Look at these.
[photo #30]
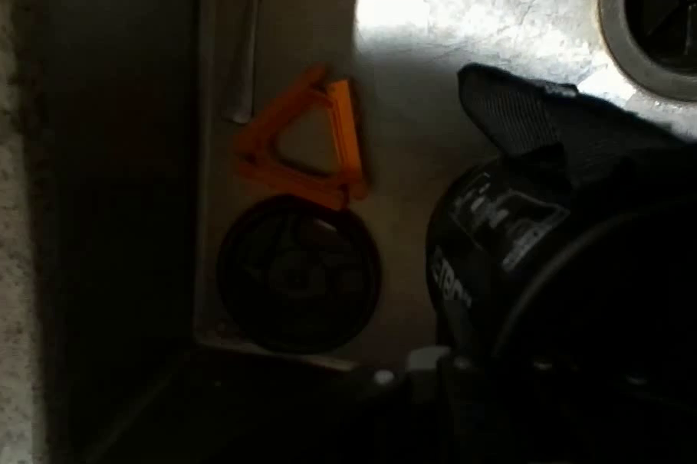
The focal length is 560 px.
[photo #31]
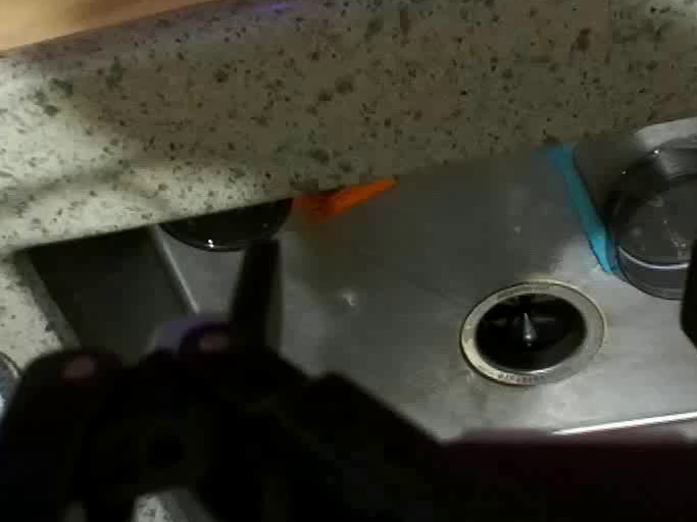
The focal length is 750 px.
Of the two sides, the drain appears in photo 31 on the right.
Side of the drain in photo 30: right.
